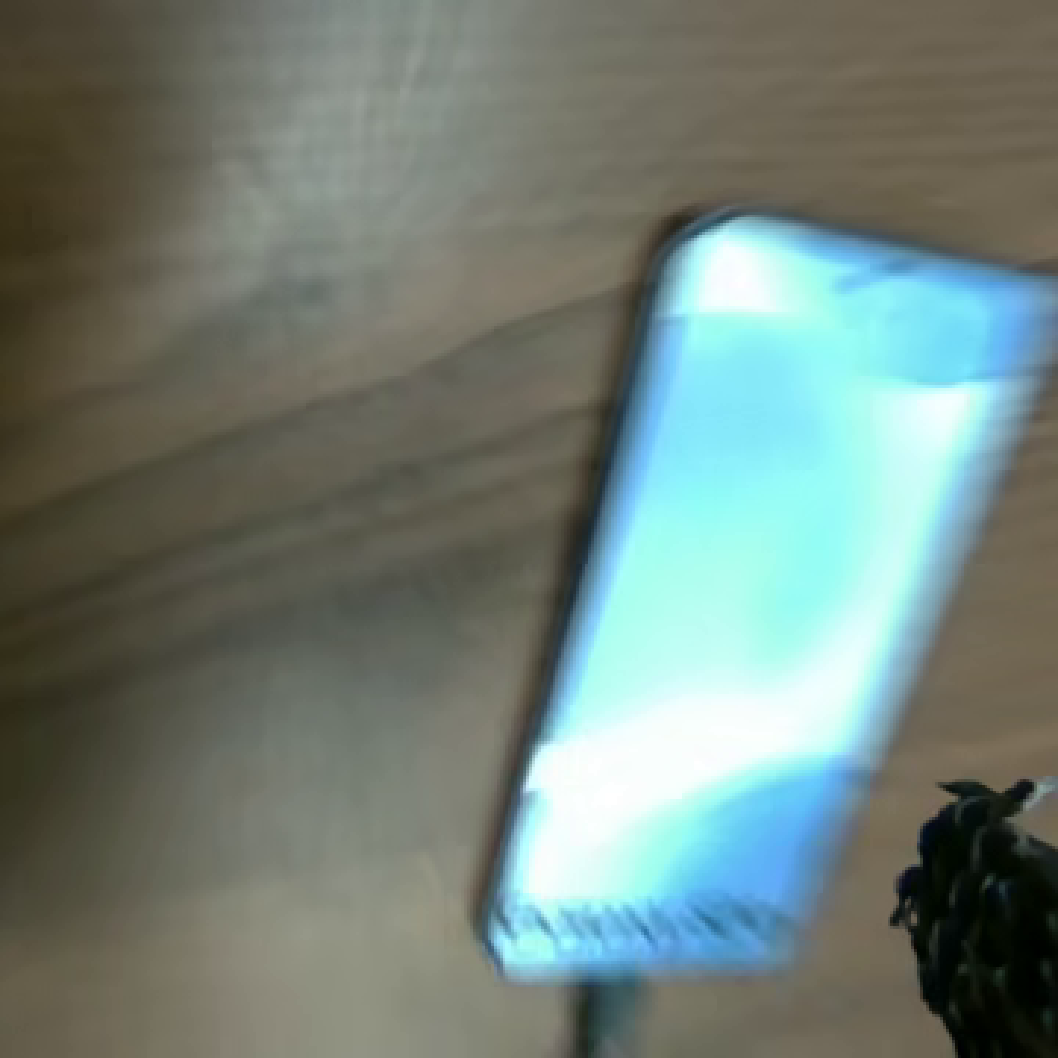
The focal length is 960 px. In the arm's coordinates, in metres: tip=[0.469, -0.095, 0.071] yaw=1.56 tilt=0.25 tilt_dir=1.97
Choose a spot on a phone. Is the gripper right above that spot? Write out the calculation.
Phone: pixel (841, 354)
Going straight down, the gripper lands at: (297, 579)
Gap right in the picture ≈ 0.091 m
Gap up in the picture ≈ 0.038 m
Picture right, in the arm's axes = (cos(yaw), sin(yaw)) = (cos(1.56), sin(1.56)) = (0.011, 1.000)
Picture up, in the arm's axes = (-sin(yaw), cos(yaw)) = (-1.000, 0.011)
Move = gap right * picture right + gap up * picture up = 0.091 * (0.011, 1.000) + 0.038 * (-1.000, 0.011) = (-0.037, 0.091) m
Goal = tip + move = (0.469, -0.095) + (-0.037, 0.091) = (0.432, -0.004) m
Distance to move = sqrt((-0.037)^2 + 0.091^2) = 0.098 m
Lined up (within 0.02 m)? 0.098 >= 0.02, so no
